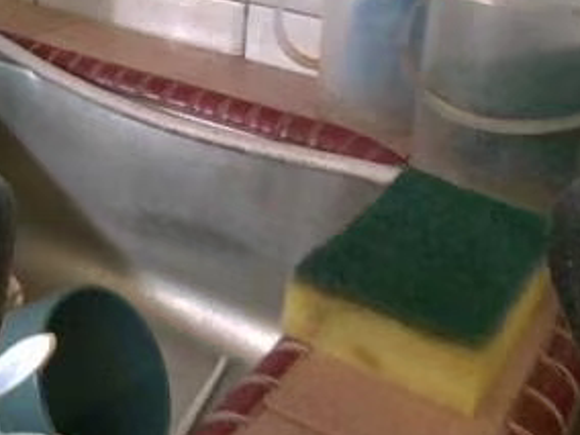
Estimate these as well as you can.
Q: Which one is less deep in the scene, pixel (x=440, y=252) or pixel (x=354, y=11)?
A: pixel (x=440, y=252)
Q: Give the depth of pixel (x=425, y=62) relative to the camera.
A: 36.2 cm
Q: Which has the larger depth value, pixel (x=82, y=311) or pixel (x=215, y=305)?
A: pixel (x=215, y=305)
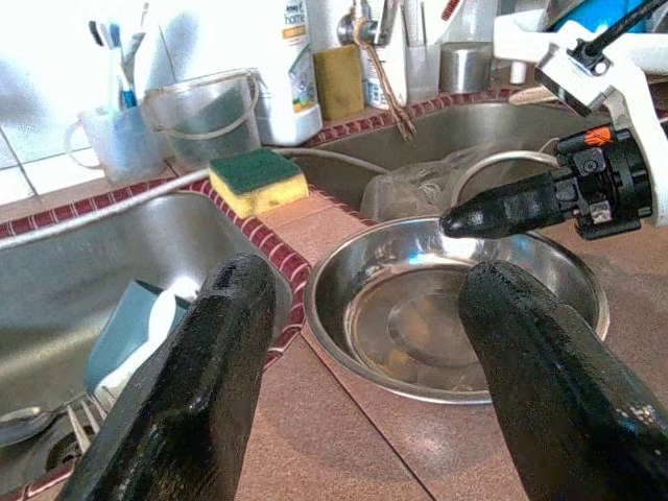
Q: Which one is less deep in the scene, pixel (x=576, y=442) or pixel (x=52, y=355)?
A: pixel (x=576, y=442)
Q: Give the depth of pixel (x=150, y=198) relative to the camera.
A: 45.5 cm
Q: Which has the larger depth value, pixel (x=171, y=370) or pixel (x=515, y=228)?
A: pixel (x=515, y=228)
